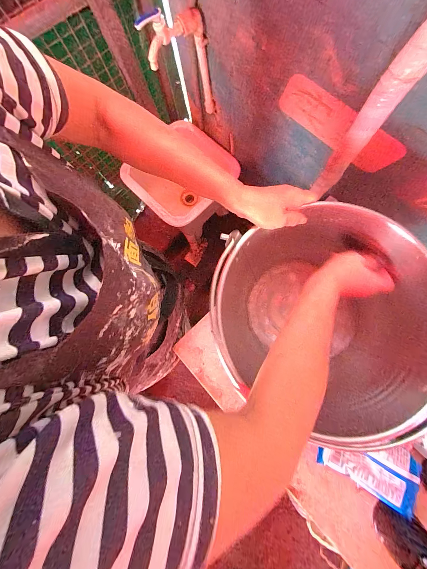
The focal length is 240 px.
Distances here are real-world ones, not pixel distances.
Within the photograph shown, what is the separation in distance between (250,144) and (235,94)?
0.145 metres

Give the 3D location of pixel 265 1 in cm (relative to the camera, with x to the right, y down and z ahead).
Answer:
(8.8, -47.7, 32.7)

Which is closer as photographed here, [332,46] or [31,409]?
[31,409]

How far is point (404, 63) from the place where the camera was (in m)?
0.211

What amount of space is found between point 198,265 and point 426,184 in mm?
923

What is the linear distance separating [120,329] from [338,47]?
49.6 centimetres

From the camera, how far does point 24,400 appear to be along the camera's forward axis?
0.455 ft

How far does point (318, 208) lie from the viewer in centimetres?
33.6

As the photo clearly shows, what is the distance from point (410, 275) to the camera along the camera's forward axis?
0.337m

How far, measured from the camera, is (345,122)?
0.391 m

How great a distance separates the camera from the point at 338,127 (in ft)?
1.343

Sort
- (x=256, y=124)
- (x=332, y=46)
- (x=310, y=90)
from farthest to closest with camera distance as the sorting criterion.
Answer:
(x=256, y=124) > (x=310, y=90) > (x=332, y=46)

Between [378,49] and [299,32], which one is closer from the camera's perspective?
[378,49]

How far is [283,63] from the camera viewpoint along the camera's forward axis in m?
0.391

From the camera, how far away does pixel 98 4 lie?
0.452 metres

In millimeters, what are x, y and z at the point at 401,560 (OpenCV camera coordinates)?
(324, 456, 464)

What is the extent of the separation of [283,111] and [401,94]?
298mm

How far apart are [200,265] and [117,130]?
91.0 centimetres

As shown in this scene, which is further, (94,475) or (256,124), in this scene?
(256,124)

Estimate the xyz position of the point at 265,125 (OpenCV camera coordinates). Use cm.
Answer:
(13.9, -42.0, 56.0)

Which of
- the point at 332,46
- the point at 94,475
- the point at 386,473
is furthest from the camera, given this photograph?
the point at 386,473

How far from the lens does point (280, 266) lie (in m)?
0.564

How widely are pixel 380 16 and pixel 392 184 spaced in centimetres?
26.7
